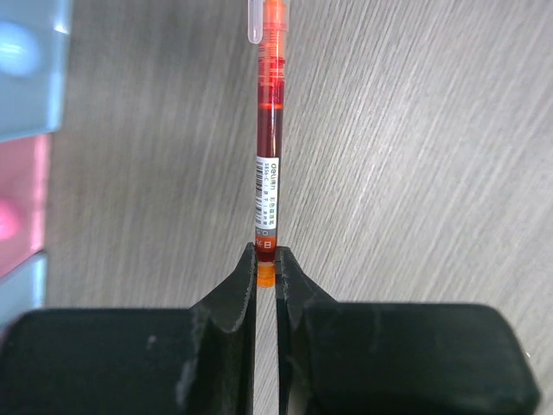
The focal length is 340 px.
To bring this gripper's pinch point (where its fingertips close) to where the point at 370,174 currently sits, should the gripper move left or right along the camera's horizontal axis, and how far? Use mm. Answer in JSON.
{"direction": "right", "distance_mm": 51}

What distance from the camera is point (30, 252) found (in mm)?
183

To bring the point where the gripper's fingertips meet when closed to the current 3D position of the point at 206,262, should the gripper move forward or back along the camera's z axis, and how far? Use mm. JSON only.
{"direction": "forward", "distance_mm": 45}

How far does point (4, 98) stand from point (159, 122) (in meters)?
0.060

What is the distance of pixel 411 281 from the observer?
0.196 meters

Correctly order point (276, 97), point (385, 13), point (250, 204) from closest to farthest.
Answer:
1. point (276, 97)
2. point (385, 13)
3. point (250, 204)

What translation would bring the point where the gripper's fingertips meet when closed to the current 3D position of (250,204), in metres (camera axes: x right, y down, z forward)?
(-0.011, -0.021, 0.033)

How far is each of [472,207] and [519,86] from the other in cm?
6.1

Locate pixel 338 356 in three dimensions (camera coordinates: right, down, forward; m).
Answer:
(0.006, 0.014, 0.032)

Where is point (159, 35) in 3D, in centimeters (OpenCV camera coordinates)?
(-5.4, -8.0, 15.5)

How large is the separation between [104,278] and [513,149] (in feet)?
0.771

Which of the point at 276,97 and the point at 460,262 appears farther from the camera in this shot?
the point at 460,262

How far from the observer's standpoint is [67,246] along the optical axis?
0.633 ft

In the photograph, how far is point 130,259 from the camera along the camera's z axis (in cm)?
19.5

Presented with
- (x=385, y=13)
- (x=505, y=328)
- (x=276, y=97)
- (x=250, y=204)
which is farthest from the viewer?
(x=250, y=204)

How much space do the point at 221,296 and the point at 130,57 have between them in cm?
12.9

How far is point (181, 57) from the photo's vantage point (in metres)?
0.158

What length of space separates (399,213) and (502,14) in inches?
3.97

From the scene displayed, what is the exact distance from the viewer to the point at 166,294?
20.3cm

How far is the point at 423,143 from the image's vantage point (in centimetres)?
16.9

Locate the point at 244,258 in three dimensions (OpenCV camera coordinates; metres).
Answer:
(-0.012, 0.018, 0.125)

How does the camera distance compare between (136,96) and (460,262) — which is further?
(460,262)

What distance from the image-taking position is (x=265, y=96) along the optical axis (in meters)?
0.120

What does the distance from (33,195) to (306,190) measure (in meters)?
0.141

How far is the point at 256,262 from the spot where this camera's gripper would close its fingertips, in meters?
0.027

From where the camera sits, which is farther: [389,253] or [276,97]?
[389,253]

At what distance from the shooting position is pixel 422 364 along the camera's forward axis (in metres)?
0.031
